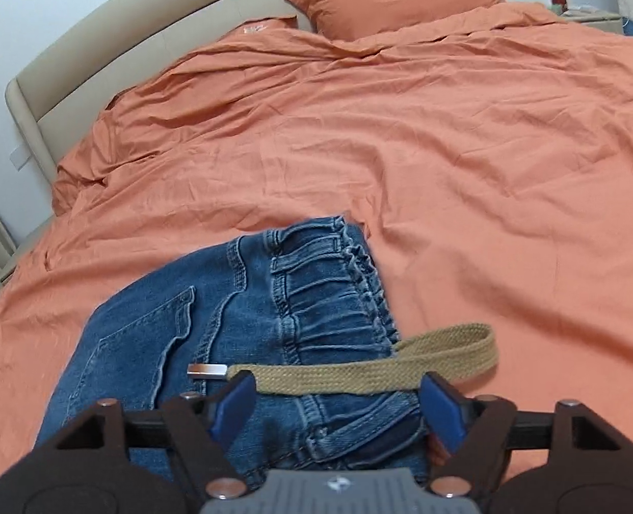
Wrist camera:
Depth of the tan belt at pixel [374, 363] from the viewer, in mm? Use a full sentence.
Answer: The tan belt at pixel [374, 363] is at a depth of 180 millimetres.
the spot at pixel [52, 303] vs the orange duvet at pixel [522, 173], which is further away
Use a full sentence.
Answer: Between the spot at pixel [52, 303] and the orange duvet at pixel [522, 173], the one lying at greater depth is the spot at pixel [52, 303].
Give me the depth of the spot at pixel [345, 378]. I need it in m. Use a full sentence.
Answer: Looking through the camera, the spot at pixel [345, 378] is about 0.181 metres away.
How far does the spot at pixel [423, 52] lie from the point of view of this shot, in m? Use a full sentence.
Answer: The camera is separated from the spot at pixel [423, 52] by 0.710 metres.
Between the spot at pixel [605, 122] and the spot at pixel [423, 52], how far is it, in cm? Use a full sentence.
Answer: As the crow flies, the spot at pixel [423, 52] to the spot at pixel [605, 122] is 51.7 centimetres.
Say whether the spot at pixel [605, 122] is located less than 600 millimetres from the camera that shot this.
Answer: yes
